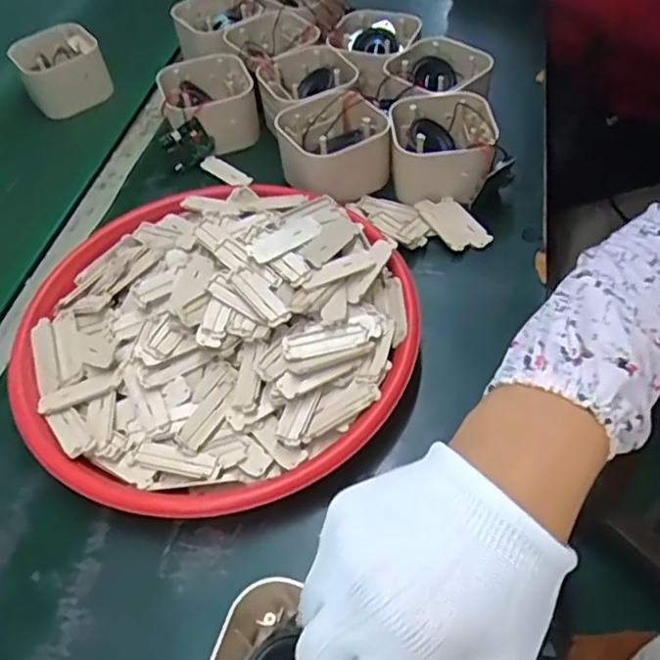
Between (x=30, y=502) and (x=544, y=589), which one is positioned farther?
(x=30, y=502)

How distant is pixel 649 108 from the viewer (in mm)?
801

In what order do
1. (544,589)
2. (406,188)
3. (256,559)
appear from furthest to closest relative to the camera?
(406,188)
(256,559)
(544,589)

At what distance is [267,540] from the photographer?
394 millimetres

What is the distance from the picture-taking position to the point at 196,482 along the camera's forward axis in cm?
40.1

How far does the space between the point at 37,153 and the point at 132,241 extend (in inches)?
9.61

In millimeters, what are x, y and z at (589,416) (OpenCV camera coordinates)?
(106, 36, 258)

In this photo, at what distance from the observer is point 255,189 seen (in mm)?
541

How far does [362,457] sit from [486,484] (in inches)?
7.05

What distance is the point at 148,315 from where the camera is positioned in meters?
0.456

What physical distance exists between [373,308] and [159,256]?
0.172 meters

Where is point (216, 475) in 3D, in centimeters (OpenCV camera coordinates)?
(-7.3, 9.4, 40.5)

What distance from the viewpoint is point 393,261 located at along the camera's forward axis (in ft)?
1.576

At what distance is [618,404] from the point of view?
264 mm

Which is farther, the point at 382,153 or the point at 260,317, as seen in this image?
the point at 382,153

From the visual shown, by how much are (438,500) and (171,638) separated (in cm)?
21.4

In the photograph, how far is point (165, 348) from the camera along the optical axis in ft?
1.446

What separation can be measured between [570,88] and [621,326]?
648 mm

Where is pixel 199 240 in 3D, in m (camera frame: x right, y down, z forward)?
(-0.101, -0.069, 0.487)

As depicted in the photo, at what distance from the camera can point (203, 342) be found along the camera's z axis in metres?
0.440

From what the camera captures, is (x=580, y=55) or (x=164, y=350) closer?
(x=164, y=350)

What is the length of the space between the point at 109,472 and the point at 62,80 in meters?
0.498

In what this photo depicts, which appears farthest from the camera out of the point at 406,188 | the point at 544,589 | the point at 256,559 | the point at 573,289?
the point at 406,188
